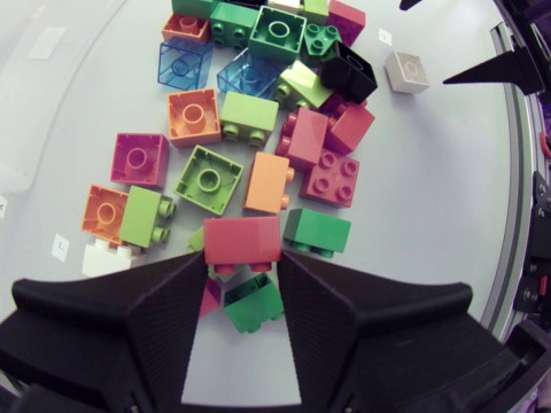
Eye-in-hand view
Actual length of the red brick located at [242, 239], please.
=> Around 3.1 cm.
How wide is the red brick located at [242, 239], for grasping purposes?
=> Around 1.9 cm.
Determine whether the red brick located at [242, 239] or the green brick located at [253, 301] is closer to the camera.
=> The red brick.
Could you tell me how far apart the red brick located at [242, 239] and the green brick located at [253, 301] really are?
=> Around 5.3 cm.
